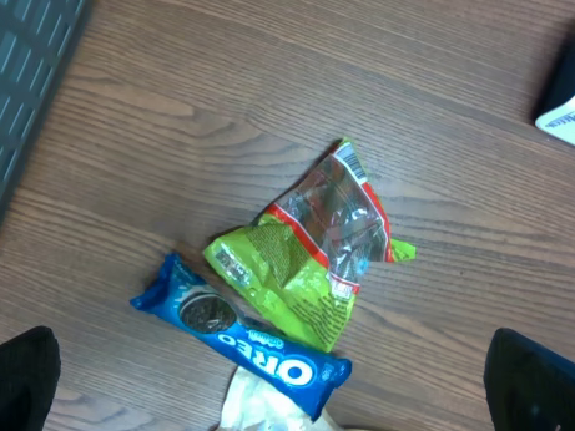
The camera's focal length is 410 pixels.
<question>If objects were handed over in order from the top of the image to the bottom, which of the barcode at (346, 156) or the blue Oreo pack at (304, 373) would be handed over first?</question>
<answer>The barcode</answer>
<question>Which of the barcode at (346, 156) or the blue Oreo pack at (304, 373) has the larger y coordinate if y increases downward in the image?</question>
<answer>The blue Oreo pack</answer>
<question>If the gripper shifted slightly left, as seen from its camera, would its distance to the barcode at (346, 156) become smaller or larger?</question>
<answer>Larger</answer>
